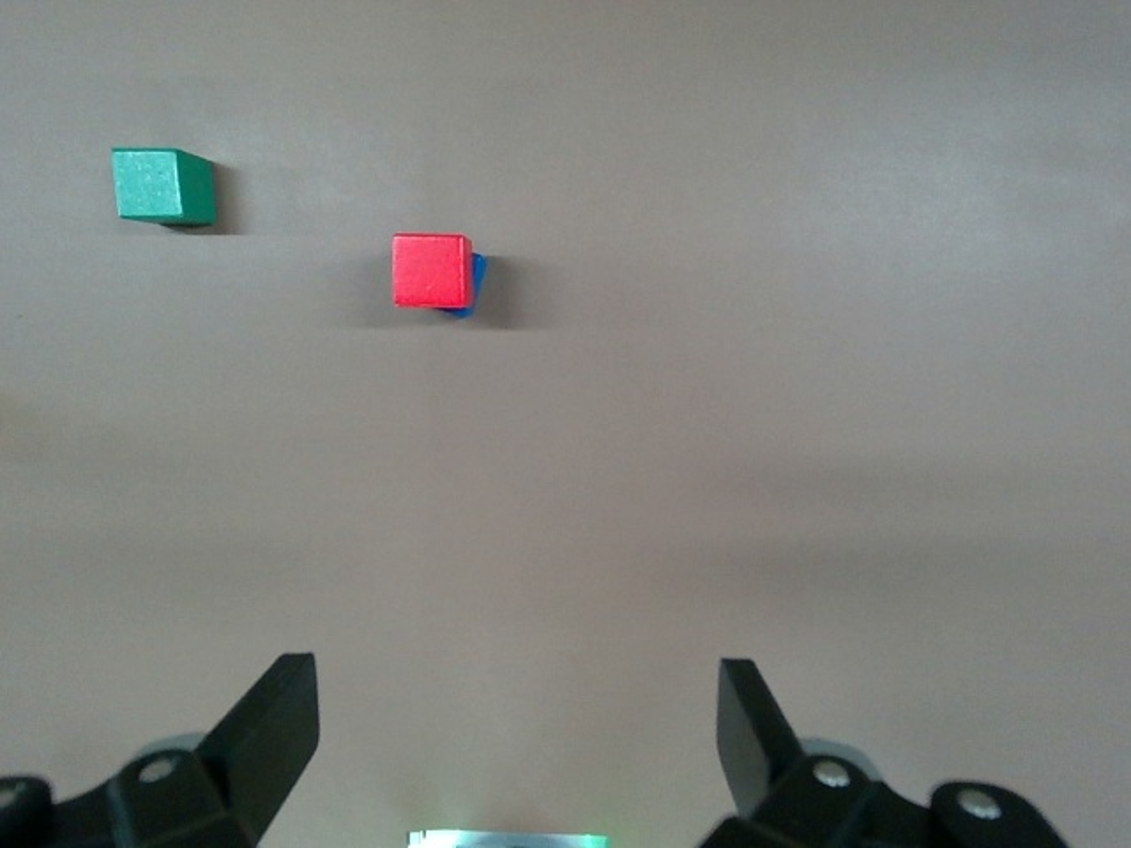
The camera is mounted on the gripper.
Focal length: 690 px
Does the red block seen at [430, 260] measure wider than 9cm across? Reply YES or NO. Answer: NO
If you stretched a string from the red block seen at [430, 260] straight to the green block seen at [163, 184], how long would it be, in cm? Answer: roughly 21.4cm
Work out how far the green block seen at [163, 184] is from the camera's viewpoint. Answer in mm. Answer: The camera is 497mm from the green block seen at [163, 184].
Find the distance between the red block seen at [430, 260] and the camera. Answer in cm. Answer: The depth is 46.9cm.
